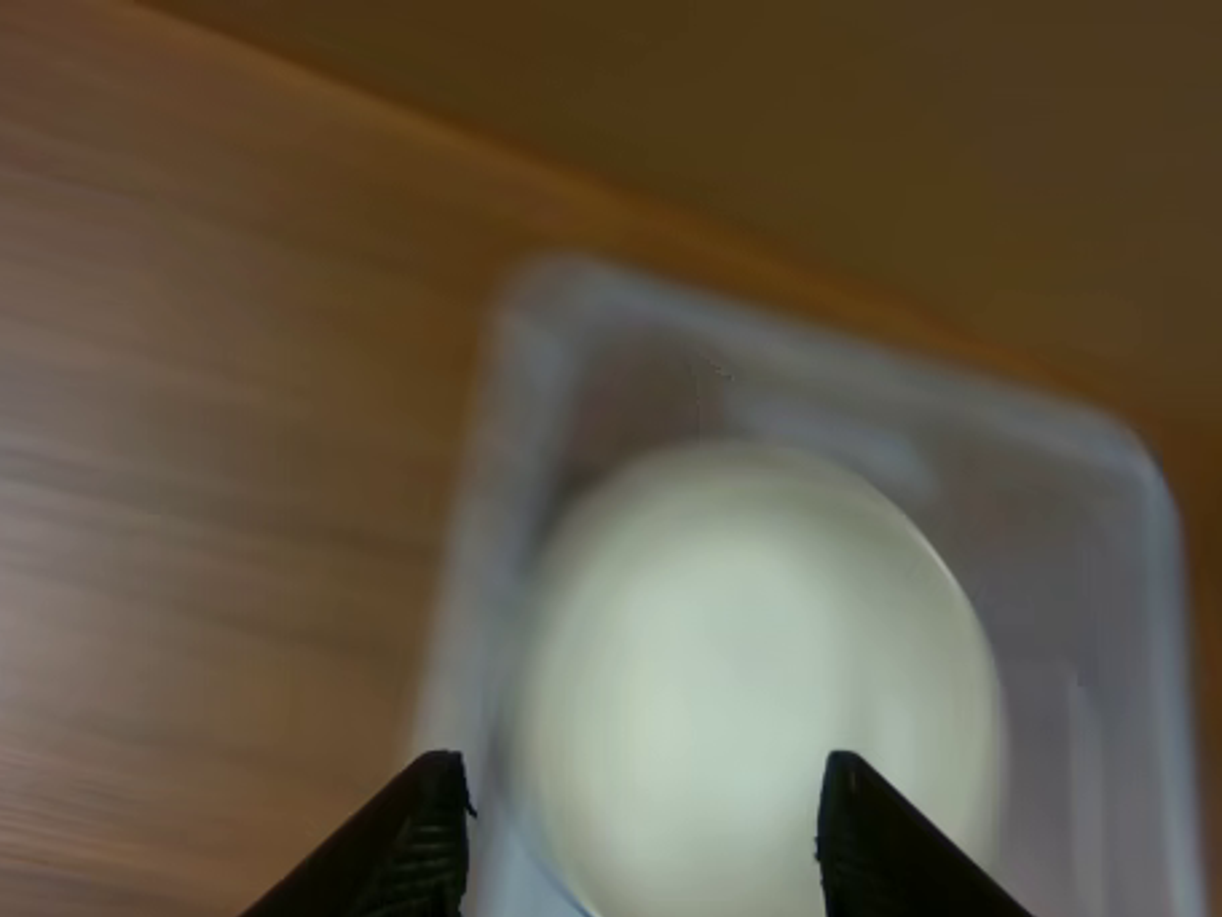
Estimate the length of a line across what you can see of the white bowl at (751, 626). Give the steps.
Real size ≈ 20.8 cm
Opposite edges: (518, 703), (1000, 703)
Apparent size = 1000 - 518 = 482 px
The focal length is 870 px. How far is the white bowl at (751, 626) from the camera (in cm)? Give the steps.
Depth = focal length · real size / apparent size = 870 · 20.8 / 482 = 37.5 cm
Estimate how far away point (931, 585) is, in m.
0.38
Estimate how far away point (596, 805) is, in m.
0.36
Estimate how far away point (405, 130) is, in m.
0.46
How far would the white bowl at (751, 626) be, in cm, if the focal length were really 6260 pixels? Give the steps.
Depth = focal length · real size / apparent size = 6260 · 20.8 / 482 = 270.1 cm
